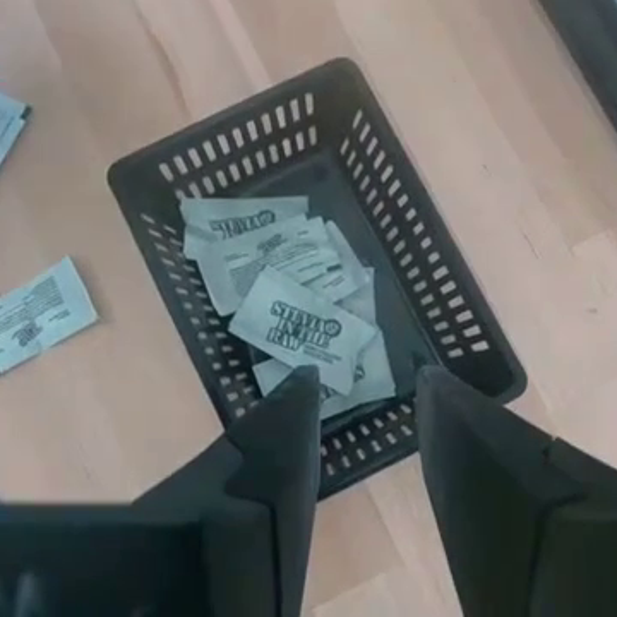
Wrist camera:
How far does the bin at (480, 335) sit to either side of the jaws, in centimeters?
right by 6.0cm
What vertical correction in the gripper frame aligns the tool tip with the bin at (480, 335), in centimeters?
down by 3.4cm
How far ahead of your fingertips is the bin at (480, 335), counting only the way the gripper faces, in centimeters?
11.2cm
